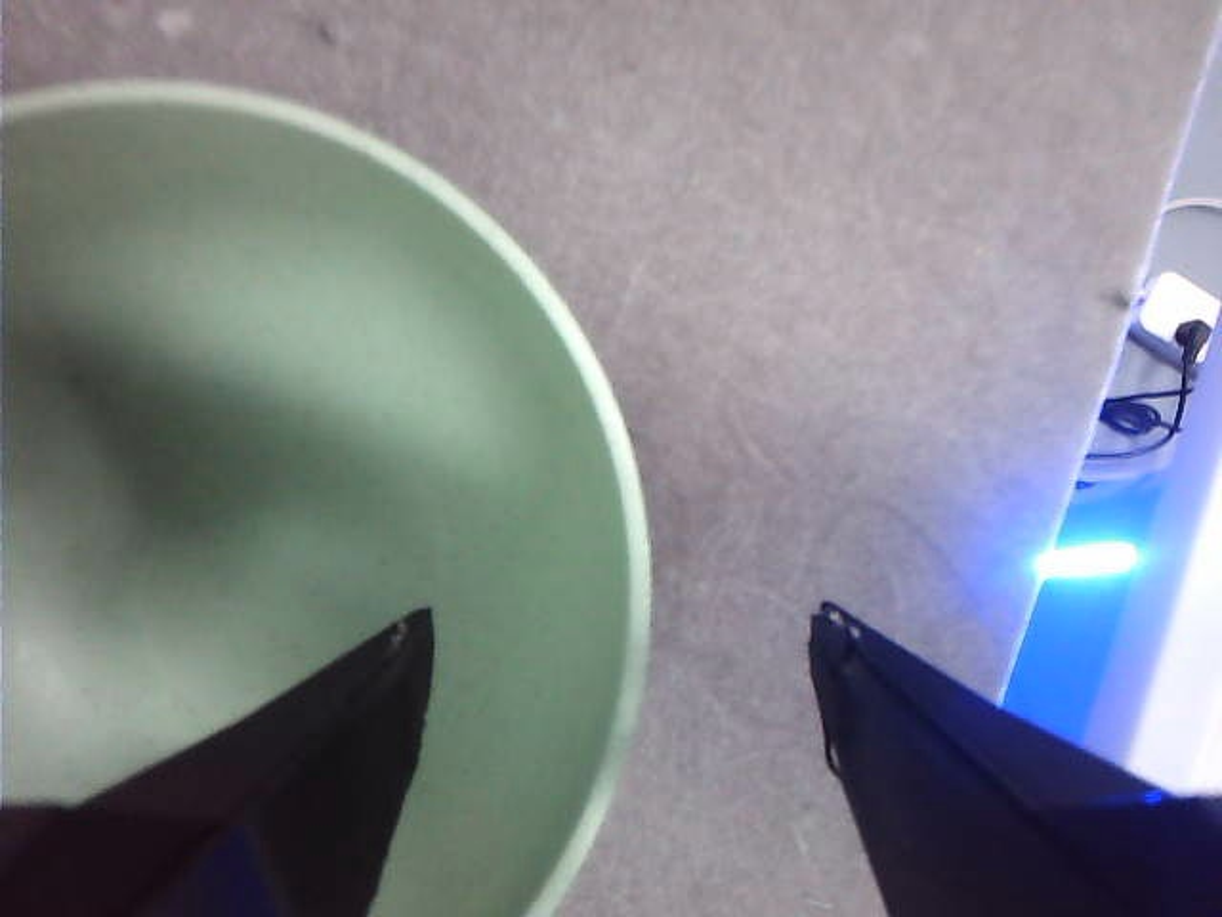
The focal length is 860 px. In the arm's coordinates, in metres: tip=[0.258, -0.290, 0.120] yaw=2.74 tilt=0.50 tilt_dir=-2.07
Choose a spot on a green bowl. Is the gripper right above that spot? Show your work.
Green bowl: at (308, 409)
Where the gripper would land: (625, 634)
Offset right in the image ≈ -0.069 m
Offset up in the image ≈ 0.048 m
Image right, in the arm's axes = (cos(yaw), sin(yaw)) = (cos(2.74), sin(2.74)) = (-0.920, 0.391)
Image up, in the arm's axes = (-sin(yaw), cos(yaw)) = (-0.391, -0.920)
Move = offset right × image right + offset up × image up = -0.069 × (-0.920, 0.391) + 0.048 × (-0.391, -0.920) = (0.045, -0.071) m
New position = tip + move = (0.258, -0.290) + (0.045, -0.071) = (0.303, -0.361) m
Length of the move = √(0.045² + (-0.071)²) = 0.084 m
Lined up (within 0.02 m)? 0.084 ≥ 0.02, so no
